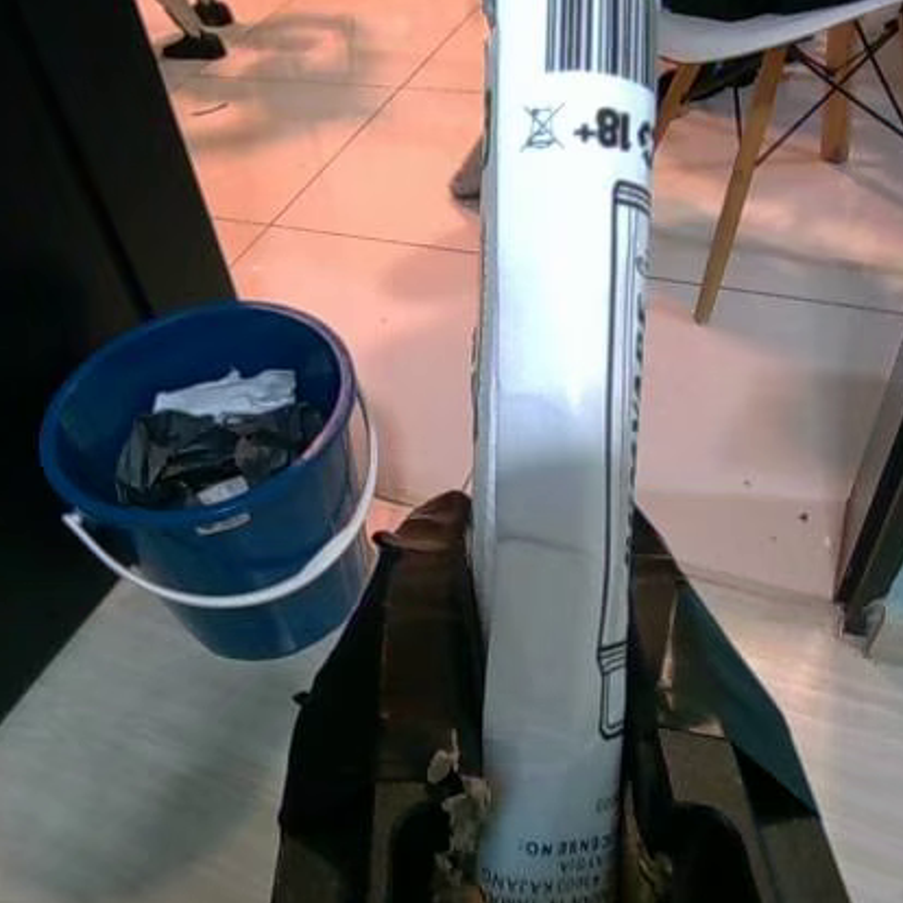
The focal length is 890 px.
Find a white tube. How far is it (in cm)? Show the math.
Pixel: (566, 201)
Edge pixels: (478, 428), (633, 435)
Size in the image = √((633 − 478)² + (435 − 428)²) = 155 px
Actual size ≈ 1.2 cm
Distance from the camera = focal length × actual size ÷ size in the image = 890 × 1.2 ÷ 155 = 6.9 cm
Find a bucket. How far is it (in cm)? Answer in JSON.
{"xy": [260, 572], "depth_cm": 79.4}
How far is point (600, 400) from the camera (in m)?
0.067
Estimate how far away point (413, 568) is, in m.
0.069
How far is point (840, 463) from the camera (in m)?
1.022
